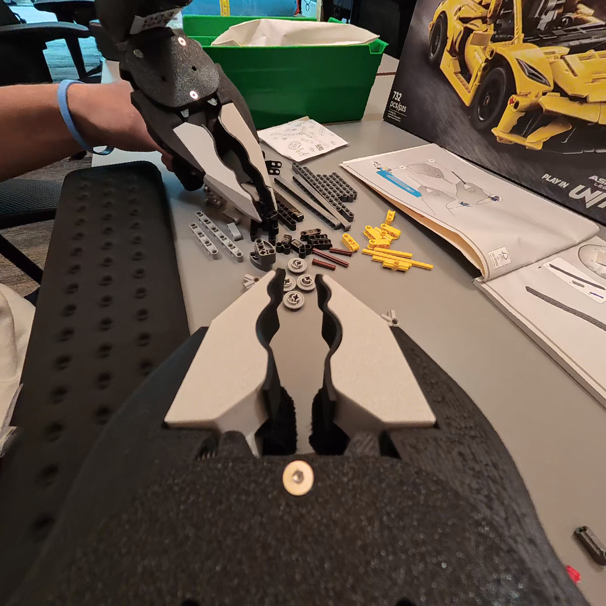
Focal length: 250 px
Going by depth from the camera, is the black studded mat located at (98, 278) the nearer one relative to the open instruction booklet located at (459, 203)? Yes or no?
Yes.
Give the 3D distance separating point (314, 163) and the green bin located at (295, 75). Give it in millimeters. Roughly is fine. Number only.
138
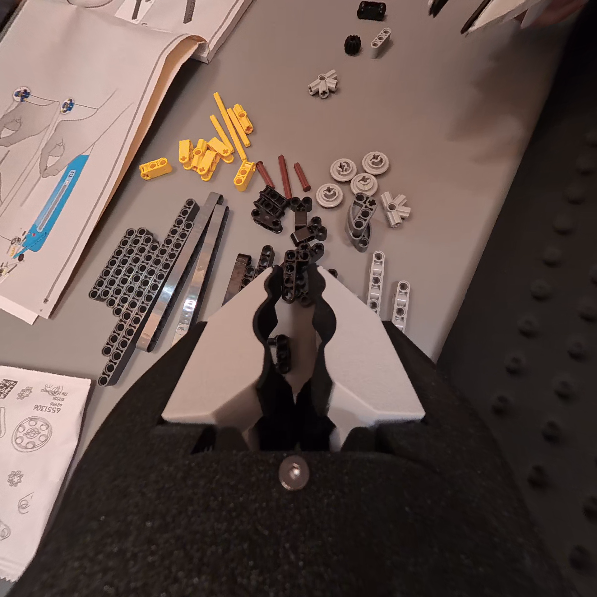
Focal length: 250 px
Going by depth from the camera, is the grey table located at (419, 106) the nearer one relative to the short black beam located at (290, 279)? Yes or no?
No.
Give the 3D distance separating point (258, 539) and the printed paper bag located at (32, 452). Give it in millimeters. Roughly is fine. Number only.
186
